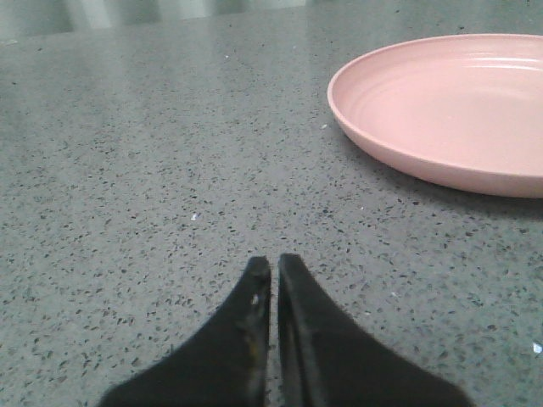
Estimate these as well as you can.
Do you have the pink plate in sight? True or false?
=> True
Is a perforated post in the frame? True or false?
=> False
Locate a speckled grey worktop and estimate the distance from the camera (centimetres).
=> (153, 170), 27 centimetres
